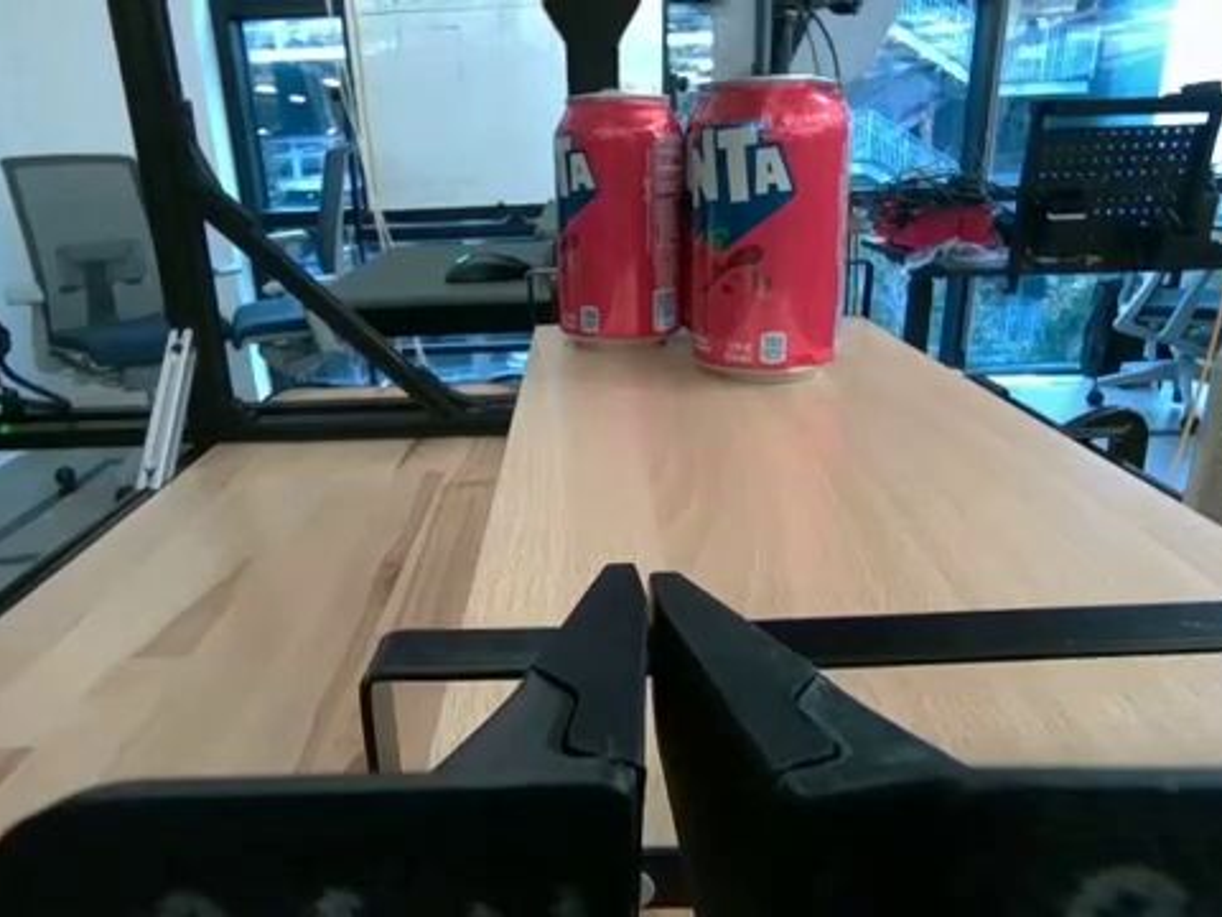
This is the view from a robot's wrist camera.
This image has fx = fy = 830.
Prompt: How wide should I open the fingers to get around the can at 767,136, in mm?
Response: 64 millimeters

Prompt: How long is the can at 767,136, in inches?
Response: 4.7 inches

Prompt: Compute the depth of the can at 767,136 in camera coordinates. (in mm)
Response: 321 millimeters

